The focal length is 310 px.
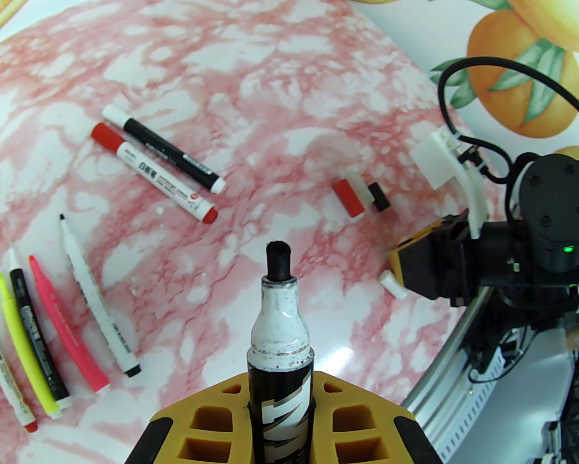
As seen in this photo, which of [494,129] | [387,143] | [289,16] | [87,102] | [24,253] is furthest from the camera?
[494,129]

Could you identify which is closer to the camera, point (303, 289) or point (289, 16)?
point (303, 289)

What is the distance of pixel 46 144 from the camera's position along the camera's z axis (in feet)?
0.703

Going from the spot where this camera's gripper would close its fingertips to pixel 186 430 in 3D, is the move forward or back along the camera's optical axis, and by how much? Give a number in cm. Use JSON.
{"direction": "back", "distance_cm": 3.3}

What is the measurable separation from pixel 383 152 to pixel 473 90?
35.1 cm

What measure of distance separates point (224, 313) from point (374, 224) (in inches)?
7.07

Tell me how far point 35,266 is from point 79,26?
0.340 metres

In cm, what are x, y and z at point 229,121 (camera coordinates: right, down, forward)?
(-5.2, -11.3, 29.2)

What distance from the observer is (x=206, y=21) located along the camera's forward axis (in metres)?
0.340

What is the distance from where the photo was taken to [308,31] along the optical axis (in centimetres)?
40.8

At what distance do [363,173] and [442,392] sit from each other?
274 millimetres

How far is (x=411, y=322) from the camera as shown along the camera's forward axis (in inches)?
11.46

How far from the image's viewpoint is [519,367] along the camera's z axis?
0.344m

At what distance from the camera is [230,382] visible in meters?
0.081

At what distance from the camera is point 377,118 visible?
381 millimetres

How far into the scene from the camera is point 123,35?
0.939 feet

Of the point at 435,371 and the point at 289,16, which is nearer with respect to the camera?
the point at 435,371

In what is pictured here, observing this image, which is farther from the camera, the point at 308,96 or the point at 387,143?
the point at 387,143

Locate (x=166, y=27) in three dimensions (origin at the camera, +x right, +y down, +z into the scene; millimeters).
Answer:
(-153, -273, 312)

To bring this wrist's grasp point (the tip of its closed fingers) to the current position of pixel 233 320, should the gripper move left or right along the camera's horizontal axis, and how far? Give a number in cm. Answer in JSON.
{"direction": "left", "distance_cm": 3.2}

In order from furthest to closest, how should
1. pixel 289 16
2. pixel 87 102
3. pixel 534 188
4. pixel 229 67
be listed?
1. pixel 289 16
2. pixel 229 67
3. pixel 87 102
4. pixel 534 188

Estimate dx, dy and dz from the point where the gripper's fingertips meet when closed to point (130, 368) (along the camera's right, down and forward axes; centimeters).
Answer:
(-10.1, 4.9, 8.8)

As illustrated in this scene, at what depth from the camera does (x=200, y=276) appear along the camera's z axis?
0.234 metres

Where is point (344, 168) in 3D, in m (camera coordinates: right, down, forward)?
(0.069, -0.070, 0.325)

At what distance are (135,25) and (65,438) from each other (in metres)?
0.469

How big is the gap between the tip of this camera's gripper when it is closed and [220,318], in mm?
145

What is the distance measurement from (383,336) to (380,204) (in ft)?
0.447
